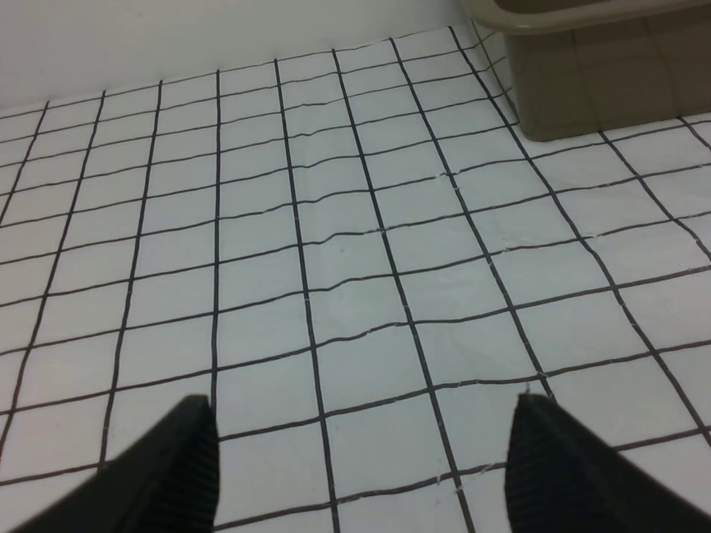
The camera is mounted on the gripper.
Tell me the distance from the camera to the box at (612, 89). I need it in cm. Roughly is fine. Reply in plain English. It's about 39 centimeters away.
What is the direct line distance between the spot at pixel (357, 246) and the box at (612, 89)? I need it in cm. Roughly is fine. Reply in plain English. It comes to 18 centimeters.
Camera-wise, the spot at pixel (384, 466) or the spot at pixel (152, 349), which is closer? Reply in plain English. Closer: the spot at pixel (384, 466)
Does the spot at pixel (357, 246) or the spot at pixel (290, 146) sit farther from the camera? Reply in plain English. The spot at pixel (290, 146) is deeper.
camera to the spot at pixel (532, 434) distance pls
I need it in cm. Roughly is fine. Reply in plain English. Close to 10 centimeters.
